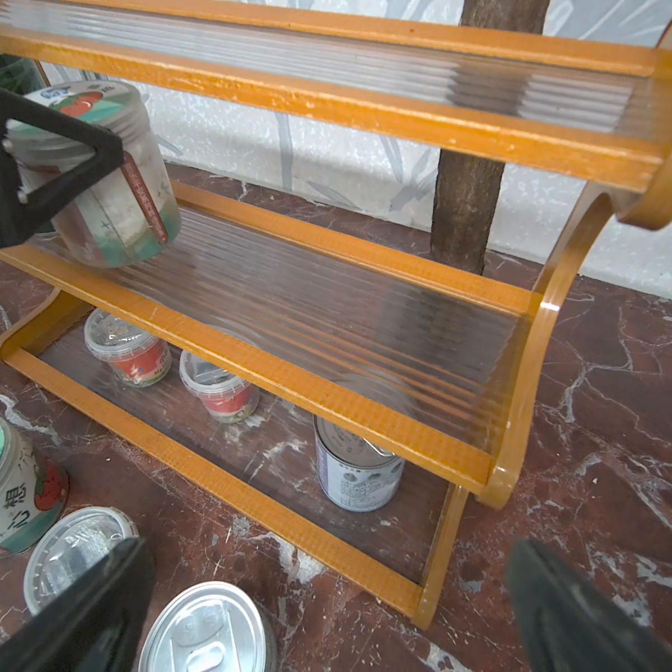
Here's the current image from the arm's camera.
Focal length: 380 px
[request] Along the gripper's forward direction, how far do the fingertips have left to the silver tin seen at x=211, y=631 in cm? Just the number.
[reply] 7.2
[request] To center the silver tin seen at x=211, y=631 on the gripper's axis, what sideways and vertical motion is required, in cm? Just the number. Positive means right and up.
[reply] [-7.4, -16.9]
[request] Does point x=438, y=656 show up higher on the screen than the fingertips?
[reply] no
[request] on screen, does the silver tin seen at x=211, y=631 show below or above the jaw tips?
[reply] below
